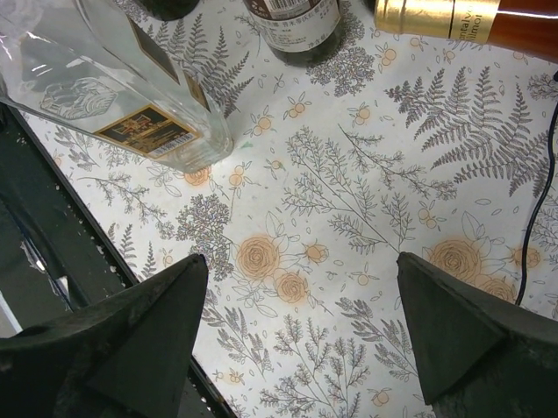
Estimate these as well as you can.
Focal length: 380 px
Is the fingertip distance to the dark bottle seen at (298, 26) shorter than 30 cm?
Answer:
yes
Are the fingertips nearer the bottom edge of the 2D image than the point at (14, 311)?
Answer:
no
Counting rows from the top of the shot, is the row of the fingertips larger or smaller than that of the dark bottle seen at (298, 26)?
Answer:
larger
